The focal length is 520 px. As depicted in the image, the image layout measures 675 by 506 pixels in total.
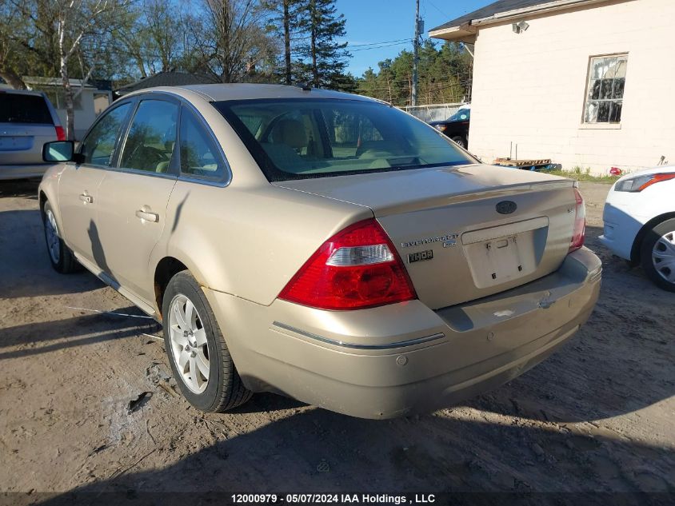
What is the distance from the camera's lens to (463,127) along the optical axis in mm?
17284

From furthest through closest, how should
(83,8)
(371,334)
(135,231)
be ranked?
(83,8)
(135,231)
(371,334)

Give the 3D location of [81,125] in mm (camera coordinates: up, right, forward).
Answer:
(8493, -17065, 34612)

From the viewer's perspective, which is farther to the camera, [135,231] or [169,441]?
[135,231]

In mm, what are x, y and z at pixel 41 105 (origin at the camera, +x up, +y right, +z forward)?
(2733, -5459, 9574)

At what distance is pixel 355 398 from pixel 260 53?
25.7 metres

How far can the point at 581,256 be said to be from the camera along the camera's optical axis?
2.72 meters

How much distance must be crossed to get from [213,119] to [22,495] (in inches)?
75.1

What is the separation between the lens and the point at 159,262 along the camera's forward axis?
112 inches

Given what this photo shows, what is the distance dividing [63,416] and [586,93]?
12.7 meters

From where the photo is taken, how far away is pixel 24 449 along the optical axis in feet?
8.13

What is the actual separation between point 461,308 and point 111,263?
8.27 feet

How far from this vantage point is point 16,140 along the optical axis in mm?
9011

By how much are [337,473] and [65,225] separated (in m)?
3.36

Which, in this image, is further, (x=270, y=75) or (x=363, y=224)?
(x=270, y=75)

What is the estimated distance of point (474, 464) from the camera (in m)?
2.34

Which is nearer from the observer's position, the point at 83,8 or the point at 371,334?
the point at 371,334

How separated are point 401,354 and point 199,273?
1.08 metres

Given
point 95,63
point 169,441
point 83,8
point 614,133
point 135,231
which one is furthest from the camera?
point 95,63

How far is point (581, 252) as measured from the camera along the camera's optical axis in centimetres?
278

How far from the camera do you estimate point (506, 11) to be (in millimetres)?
13214

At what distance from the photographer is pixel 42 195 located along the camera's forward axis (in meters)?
5.10

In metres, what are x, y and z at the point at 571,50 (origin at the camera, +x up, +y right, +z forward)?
(4.78, 5.52, 12.25)
